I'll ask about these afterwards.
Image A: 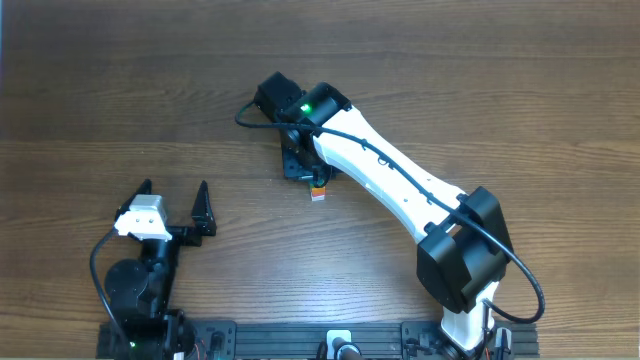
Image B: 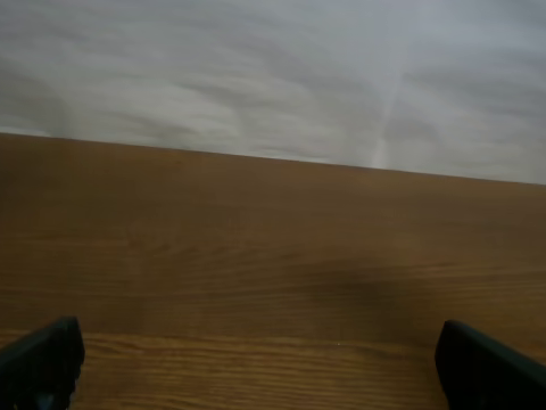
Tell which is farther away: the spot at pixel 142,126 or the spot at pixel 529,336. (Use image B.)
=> spot at pixel 142,126
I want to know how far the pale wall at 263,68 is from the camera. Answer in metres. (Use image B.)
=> 0.577
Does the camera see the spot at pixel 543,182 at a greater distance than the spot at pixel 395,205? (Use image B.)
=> yep
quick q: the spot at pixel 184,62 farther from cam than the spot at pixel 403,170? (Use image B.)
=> nope
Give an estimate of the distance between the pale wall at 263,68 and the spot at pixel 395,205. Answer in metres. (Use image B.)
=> 0.292
